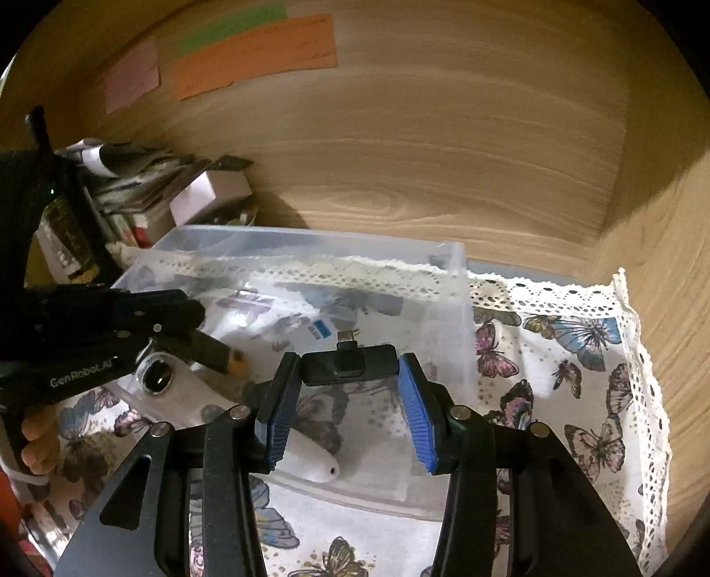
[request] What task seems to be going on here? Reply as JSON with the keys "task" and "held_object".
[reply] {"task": "using grippers to handle small items at a clear plastic bin", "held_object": "small black adapter with a metal connector"}
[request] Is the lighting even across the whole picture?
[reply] No, the middle is fairly well lit while the corners and left edge fall into darkness.
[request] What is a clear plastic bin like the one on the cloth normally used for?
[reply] It is normally used for storing and organizing small items.
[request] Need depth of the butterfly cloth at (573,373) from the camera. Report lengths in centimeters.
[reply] 16.3
